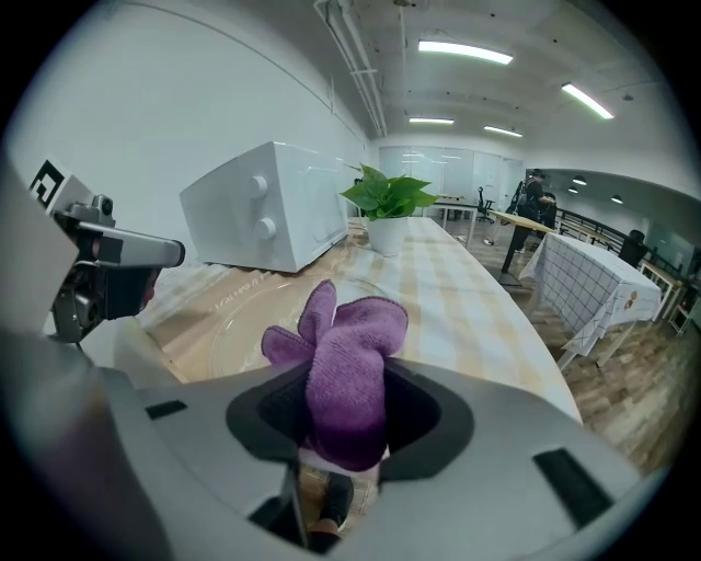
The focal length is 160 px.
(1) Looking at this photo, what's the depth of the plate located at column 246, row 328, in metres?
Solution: 0.211 metres.
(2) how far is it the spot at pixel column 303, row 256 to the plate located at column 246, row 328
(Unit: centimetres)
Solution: 17.8 centimetres.
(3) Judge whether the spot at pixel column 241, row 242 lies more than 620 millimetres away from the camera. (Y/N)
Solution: N.
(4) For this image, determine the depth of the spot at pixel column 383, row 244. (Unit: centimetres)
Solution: 38.6 centimetres.
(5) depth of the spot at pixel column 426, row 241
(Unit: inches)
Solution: 19.2 inches.
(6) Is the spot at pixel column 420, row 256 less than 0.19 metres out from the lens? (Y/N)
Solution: N.
